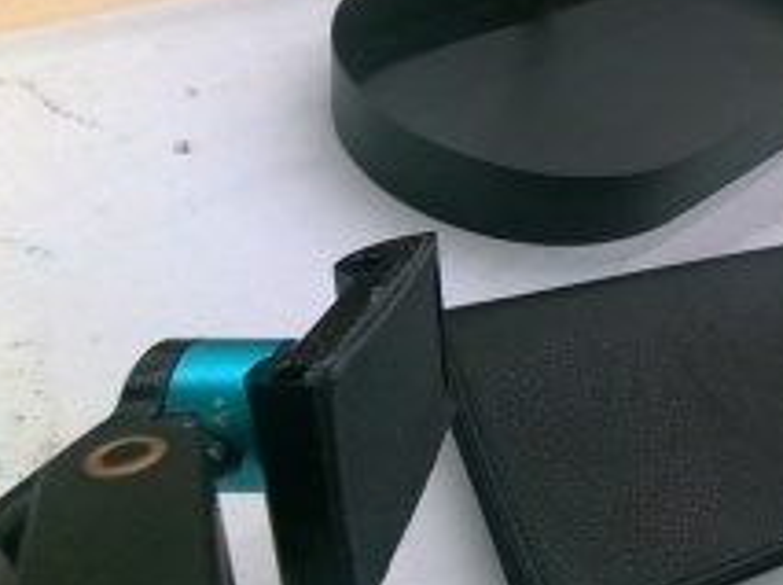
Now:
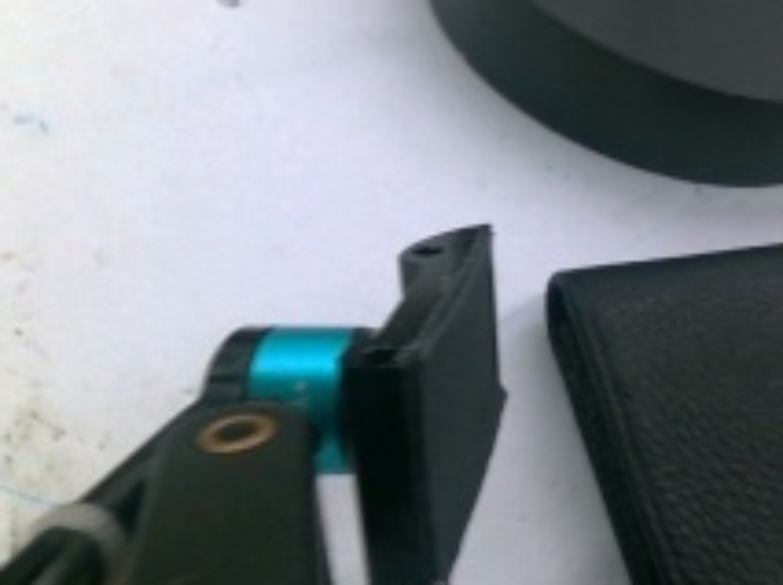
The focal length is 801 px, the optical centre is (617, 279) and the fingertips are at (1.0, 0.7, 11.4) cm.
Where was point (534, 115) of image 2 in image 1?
[421, 209]
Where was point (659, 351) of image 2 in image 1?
[521, 373]
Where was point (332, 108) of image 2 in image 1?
[263, 220]
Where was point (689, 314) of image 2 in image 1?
[548, 339]
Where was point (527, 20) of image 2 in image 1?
[403, 140]
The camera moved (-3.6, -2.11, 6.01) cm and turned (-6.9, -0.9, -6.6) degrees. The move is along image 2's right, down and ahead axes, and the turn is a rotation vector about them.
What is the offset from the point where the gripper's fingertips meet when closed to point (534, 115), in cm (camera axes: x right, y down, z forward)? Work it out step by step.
Match in image 1: (421, 209)
Lens distortion: small
With the camera's turn undone = (421, 209) rotated by (6.9, 0.9, 6.6) degrees = (446, 89)
Disparity in x = 446 - 534 = -88 px
Pixels from centre = 446 - 617 = -171 px
Depth = (focal length * move right - pixels from centre * move ahead) / disparity = (801 * (-3.6) - (-171) * 6.01) / (-88) = (-2883.6 - (-1027.71)) / (-88) = -1855.89 / (-88) = 21.1 cm
Right of the camera = (x - centre x) * depth / focal length = (534 - 617) * 21.1 / 801 = -2.2 cm
Down from the camera = (y - centre y) * depth / focal length = (115 - 279) * 21.1 / 801 = -4.3 cm
Offset = (right, down, depth) - fingertips = (-2.2, -4.3, 21.1) - (1.0, 0.7, 11.4) = (-3.2, -5.0, 9.7) cm
Between the fingers? no
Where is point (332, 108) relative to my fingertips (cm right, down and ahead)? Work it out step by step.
Match in image 1: (263, 220)
Lens distortion: small
With the camera's turn undone = (263, 220) rotated by (6.9, 0.9, 6.6) degrees = (286, 82)
Disparity in x = 286 - 332 = -46 px
Pixels from centre = 286 - 617 = -331 px
Depth = (focal length * move right - pixels from centre * move ahead) / disparity = (801 * (-3.6) - (-331) * 6.01) / (-46) = (-2883.6 - (-1989.31)) / (-46) = -894.29 / (-46) = 19.4 cm
Right of the camera = (x - centre x) * depth / focal length = (332 - 617) * 19.4 / 801 = -6.9 cm
Down from the camera = (y - centre y) * depth / focal length = (108 - 279) * 19.4 / 801 = -4.1 cm
Offset = (right, down, depth) - fingertips = (-6.9, -4.1, 19.4) - (1.0, 0.7, 11.4) = (-7.9, -4.8, 8.0) cm
Between the fingers? no
